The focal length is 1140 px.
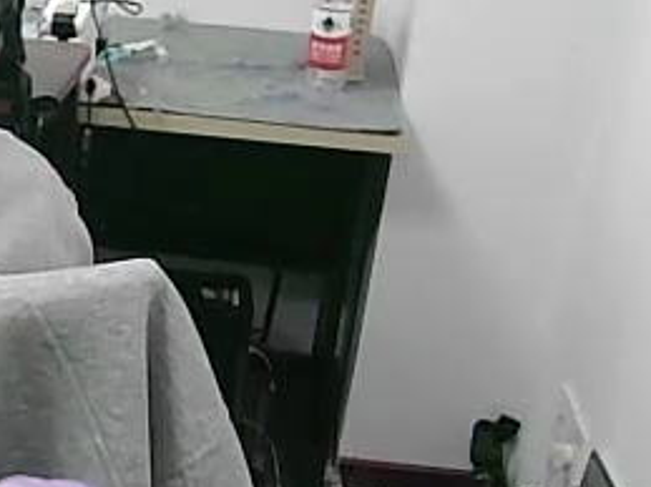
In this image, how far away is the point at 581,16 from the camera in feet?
6.914

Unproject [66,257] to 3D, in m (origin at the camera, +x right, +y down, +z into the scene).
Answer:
(-0.152, 0.007, 0.660)

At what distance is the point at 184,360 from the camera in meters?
0.636

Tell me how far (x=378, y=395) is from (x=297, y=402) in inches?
8.67

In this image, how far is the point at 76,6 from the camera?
1.573 metres

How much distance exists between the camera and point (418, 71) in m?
2.141

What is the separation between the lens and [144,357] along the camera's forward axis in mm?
608

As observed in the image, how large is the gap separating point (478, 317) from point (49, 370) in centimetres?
179.9

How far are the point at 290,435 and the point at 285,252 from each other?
39.4cm

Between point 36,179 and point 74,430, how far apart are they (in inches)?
6.62

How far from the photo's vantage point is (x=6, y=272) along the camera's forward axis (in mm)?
610

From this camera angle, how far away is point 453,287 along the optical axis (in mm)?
2291

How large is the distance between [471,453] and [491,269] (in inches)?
16.09

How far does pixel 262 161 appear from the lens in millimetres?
2032

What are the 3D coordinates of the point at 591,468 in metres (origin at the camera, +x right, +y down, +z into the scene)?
(0.416, 0.356, 1.836)

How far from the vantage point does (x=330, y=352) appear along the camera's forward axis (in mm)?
2205

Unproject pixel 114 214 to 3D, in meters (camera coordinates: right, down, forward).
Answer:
(-0.379, -0.054, 2.026)
